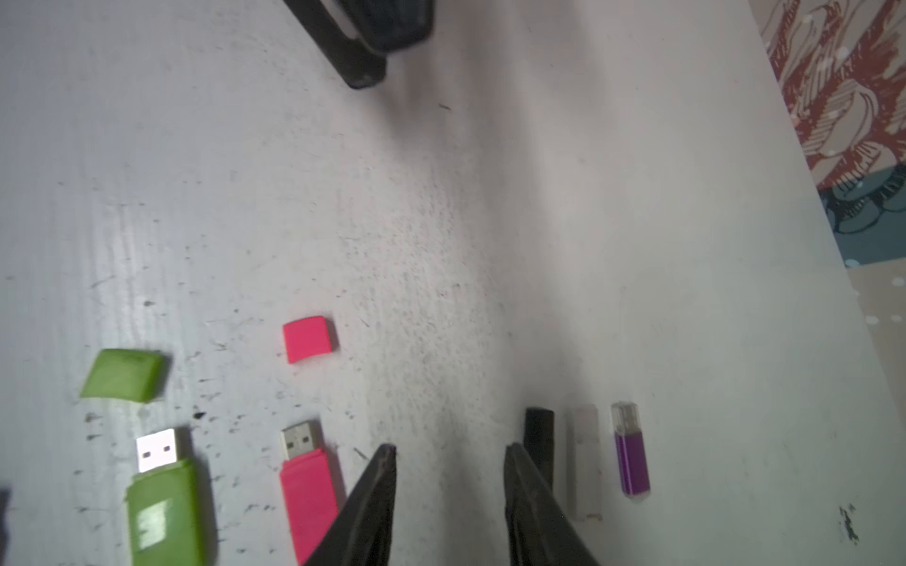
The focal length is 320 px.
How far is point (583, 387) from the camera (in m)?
0.20
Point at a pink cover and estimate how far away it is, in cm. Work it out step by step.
Pixel: (310, 340)
Edges: (301, 319), (310, 355)
Size in pixels = √((310 - 301)² + (355 - 319)²) = 37 px
True size ≈ 1.6 cm
Distance = focal length · true size / size in pixels = 320 · 1.6 / 37 = 13.8 cm
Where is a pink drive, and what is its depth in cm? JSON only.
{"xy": [308, 494], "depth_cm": 13.2}
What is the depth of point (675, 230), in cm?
25.7
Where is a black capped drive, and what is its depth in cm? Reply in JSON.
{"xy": [538, 436], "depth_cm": 17.2}
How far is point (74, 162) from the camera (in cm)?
13.4
